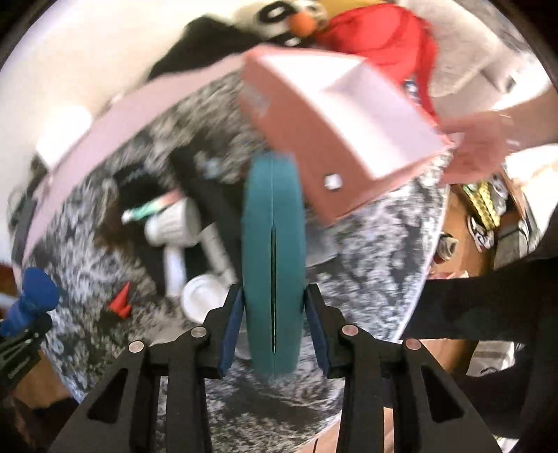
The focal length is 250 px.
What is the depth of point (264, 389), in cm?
27.3
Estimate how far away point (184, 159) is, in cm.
33.3
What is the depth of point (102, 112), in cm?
32.9
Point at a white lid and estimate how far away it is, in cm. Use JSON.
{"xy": [204, 293], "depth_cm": 27.2}
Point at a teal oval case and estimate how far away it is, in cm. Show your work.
Pixel: (274, 243)
Edges: (242, 265), (304, 265)
Size in pixels = 304 - 242 = 62 px
Actual size ~ 2.4 cm
Distance from the camera = focal length * actual size / size in pixels = 250 * 2.4 / 62 = 9.7 cm
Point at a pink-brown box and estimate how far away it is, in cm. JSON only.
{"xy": [355, 136], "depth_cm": 40.7}
